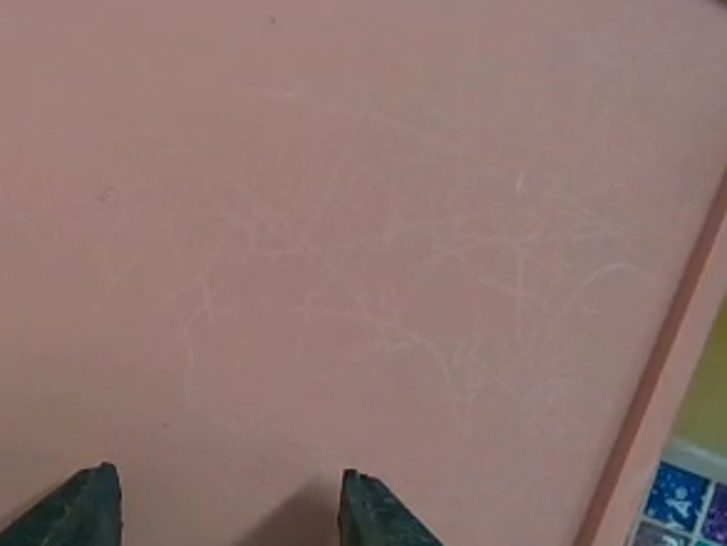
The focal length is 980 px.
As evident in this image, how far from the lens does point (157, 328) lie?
0.153 metres

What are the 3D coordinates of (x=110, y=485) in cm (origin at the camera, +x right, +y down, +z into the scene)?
(-3.7, 3.1, 13.9)

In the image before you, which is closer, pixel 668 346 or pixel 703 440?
pixel 668 346

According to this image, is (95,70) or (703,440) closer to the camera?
(95,70)

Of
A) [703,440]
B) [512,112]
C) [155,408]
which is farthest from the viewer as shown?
[703,440]

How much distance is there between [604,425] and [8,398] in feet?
0.319

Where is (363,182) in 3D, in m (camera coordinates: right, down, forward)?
(0.000, -0.015, 0.165)

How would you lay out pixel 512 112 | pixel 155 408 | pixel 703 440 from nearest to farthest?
1. pixel 155 408
2. pixel 512 112
3. pixel 703 440

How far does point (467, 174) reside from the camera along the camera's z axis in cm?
16.8

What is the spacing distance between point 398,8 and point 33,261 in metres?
0.074

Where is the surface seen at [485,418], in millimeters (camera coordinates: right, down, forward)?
(20, 24, 161)

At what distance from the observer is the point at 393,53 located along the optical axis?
0.556 feet

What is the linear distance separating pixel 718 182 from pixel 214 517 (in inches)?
4.10

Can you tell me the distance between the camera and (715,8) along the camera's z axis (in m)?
0.182

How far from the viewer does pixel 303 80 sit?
0.168 m

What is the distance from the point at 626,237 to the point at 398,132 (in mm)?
43

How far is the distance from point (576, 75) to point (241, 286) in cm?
6.8

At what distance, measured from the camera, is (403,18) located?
0.171 metres

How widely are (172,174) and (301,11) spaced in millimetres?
36

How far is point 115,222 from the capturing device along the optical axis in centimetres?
15.5

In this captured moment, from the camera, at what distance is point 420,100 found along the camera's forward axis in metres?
0.169

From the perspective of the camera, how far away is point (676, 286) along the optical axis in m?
0.172

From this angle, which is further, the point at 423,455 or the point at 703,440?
the point at 703,440
